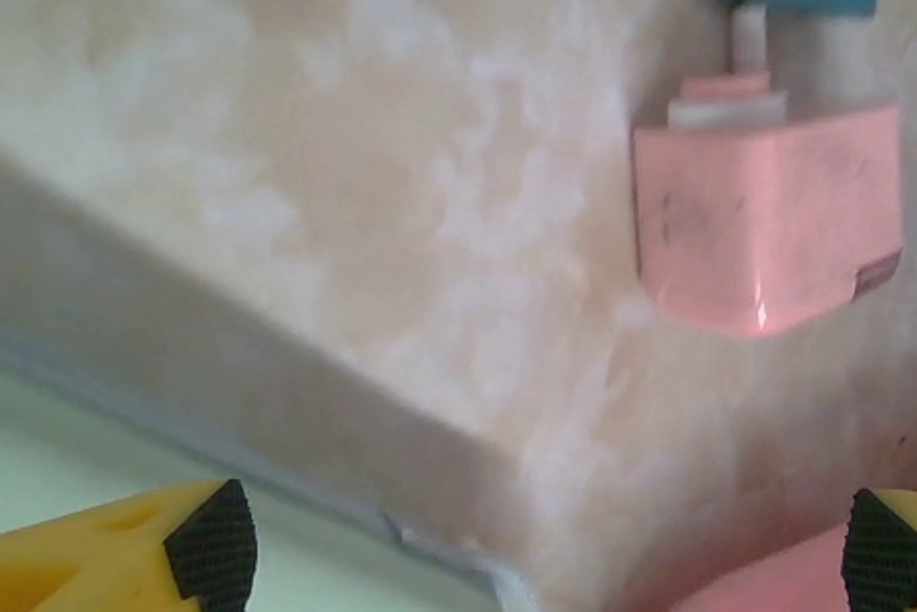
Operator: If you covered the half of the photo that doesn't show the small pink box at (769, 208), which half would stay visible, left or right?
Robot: Right
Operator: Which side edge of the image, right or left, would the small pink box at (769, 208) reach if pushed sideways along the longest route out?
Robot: Left
